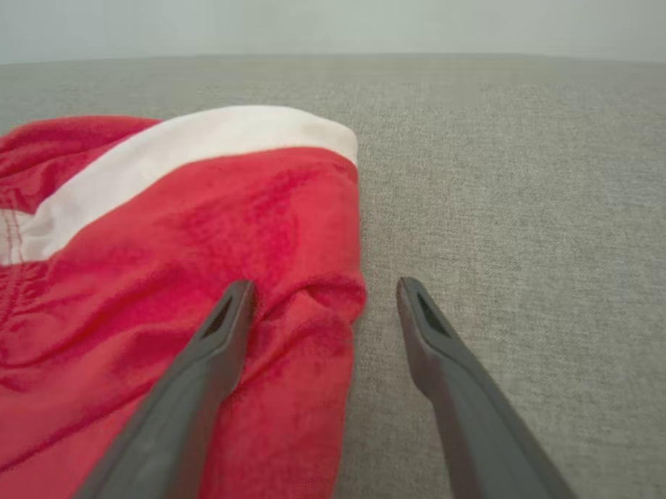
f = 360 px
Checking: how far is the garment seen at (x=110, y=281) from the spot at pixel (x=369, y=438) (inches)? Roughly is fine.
Approx. 3 in
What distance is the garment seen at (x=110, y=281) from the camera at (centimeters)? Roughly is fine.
Approx. 10 cm
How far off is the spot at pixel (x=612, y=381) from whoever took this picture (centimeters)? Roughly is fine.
Approx. 10 cm
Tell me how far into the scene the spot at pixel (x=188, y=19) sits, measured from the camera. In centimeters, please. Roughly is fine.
Approx. 43 cm
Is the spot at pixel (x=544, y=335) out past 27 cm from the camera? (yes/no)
No
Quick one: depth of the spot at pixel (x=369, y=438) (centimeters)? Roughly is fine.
Approx. 10 cm
